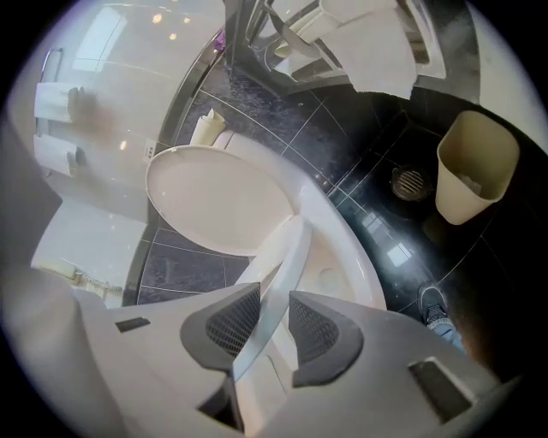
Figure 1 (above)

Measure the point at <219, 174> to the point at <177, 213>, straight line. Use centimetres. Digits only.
20.5

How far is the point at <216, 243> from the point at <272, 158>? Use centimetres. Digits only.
35.6

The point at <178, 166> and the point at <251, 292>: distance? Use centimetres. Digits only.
36.2

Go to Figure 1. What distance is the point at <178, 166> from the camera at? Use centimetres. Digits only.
27.9

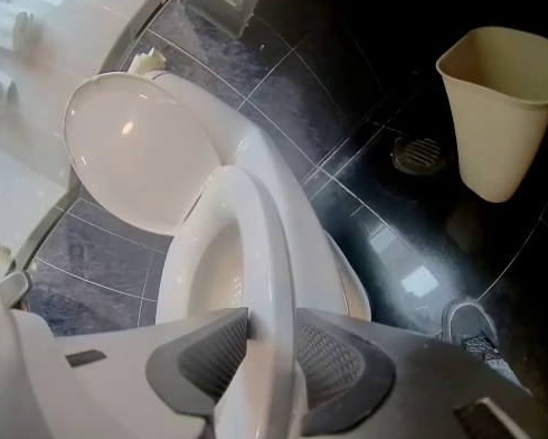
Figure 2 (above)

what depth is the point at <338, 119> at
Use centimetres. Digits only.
61.2

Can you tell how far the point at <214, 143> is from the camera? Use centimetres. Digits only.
32.3

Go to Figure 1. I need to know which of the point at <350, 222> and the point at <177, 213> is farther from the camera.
point at <350, 222>

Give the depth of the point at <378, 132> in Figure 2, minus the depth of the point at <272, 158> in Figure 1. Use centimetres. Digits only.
18.0

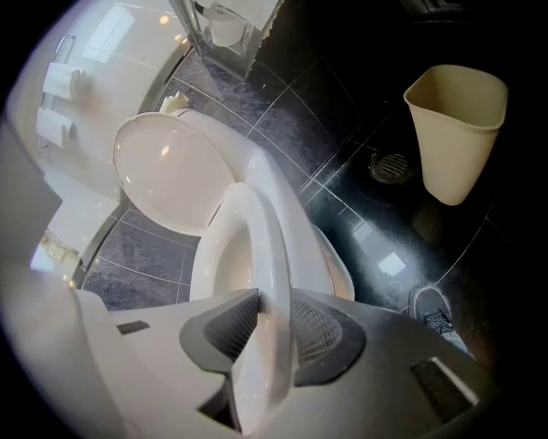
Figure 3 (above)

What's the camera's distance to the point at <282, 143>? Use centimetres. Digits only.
54.9

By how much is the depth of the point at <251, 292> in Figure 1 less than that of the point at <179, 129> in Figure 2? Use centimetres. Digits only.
20.4

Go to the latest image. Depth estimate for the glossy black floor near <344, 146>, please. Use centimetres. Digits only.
60.3

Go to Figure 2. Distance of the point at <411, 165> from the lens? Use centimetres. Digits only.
43.6

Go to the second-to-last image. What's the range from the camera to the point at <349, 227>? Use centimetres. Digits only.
52.8

